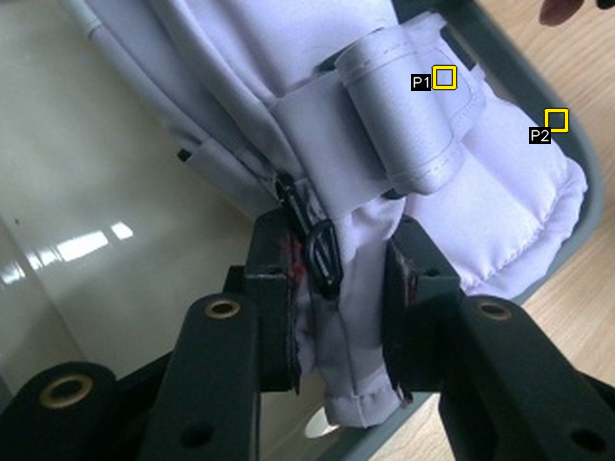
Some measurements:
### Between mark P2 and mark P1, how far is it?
81 mm

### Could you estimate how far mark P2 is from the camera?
157 mm

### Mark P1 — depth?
102 mm

